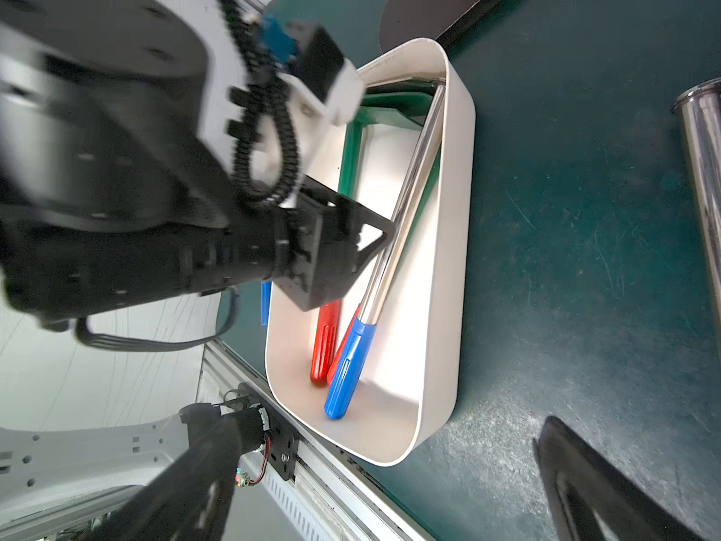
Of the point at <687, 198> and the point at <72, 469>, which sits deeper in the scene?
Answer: point at <72, 469>
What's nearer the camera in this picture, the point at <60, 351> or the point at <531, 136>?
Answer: point at <531, 136>
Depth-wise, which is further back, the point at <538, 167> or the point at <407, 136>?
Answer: point at <407, 136>
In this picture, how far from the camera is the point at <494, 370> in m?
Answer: 0.274
